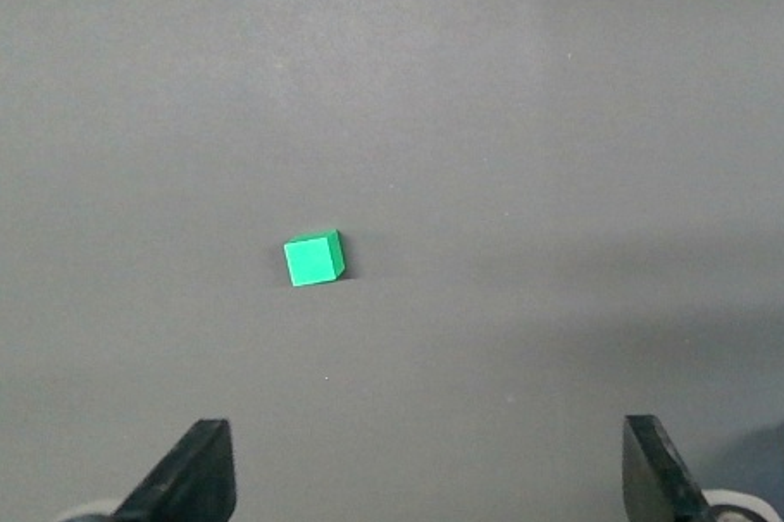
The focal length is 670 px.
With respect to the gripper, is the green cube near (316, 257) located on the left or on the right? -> Left
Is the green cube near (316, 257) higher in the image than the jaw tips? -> Yes
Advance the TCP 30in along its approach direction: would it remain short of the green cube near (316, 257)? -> No
